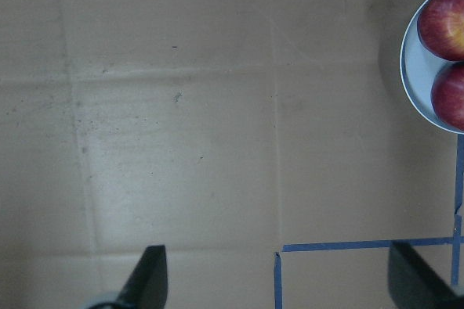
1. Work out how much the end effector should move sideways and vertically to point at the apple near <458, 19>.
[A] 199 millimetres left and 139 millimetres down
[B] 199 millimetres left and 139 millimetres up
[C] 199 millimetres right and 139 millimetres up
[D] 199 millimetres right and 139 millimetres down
C
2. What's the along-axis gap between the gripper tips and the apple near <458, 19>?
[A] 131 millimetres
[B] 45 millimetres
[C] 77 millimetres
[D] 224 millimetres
D
